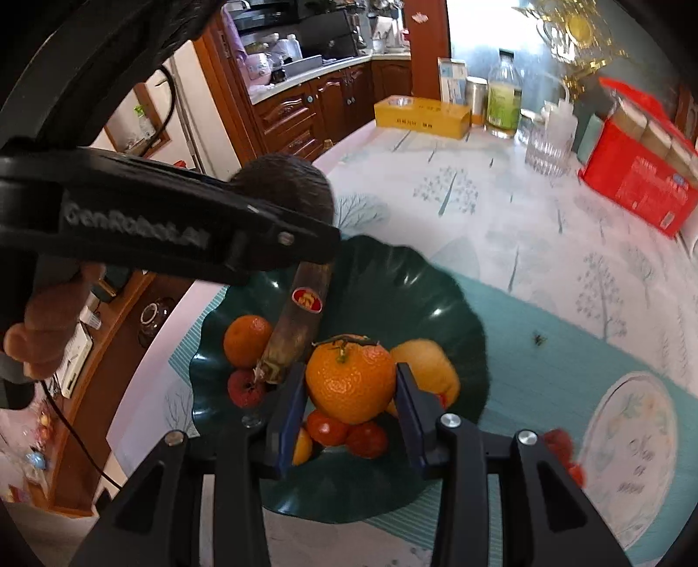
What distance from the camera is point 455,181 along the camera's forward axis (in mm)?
327

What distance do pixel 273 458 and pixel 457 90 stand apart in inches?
26.31

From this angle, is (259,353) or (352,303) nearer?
(259,353)

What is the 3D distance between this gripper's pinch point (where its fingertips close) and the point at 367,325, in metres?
0.095

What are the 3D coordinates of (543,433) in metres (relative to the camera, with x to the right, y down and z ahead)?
(0.154, 0.107, 0.152)

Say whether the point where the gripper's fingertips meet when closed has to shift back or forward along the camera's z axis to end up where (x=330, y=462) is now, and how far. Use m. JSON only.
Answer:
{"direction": "forward", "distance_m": 0.036}

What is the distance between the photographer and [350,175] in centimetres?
36.1

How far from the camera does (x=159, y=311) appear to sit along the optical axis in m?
0.832

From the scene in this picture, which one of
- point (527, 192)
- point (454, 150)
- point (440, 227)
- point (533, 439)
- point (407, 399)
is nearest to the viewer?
point (533, 439)

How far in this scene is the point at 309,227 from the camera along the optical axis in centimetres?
10.3

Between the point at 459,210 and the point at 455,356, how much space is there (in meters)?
0.192

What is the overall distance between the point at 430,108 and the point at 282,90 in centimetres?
98.9

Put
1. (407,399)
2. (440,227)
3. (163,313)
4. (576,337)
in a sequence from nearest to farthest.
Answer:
(407,399)
(576,337)
(440,227)
(163,313)

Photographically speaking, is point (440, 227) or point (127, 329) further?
point (127, 329)

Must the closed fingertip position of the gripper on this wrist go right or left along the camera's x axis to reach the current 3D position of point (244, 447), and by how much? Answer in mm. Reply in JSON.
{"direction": "left", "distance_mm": 32}

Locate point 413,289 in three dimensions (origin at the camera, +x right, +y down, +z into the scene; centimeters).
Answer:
(5.4, -0.9, 22.5)

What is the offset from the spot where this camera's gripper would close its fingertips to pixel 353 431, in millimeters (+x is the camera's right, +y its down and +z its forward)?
(1, 49, 30)

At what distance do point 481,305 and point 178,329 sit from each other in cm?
32.1

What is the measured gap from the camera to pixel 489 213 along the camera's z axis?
0.285m

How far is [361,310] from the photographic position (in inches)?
9.06

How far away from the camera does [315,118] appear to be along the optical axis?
49.88 inches

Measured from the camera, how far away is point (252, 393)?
18.1 cm

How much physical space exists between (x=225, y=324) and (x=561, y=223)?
0.419m

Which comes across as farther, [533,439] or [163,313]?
[163,313]

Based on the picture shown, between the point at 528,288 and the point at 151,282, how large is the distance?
1307 mm

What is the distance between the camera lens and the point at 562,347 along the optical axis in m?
0.185

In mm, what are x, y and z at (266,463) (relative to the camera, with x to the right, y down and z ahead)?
(-24, 47, 63)
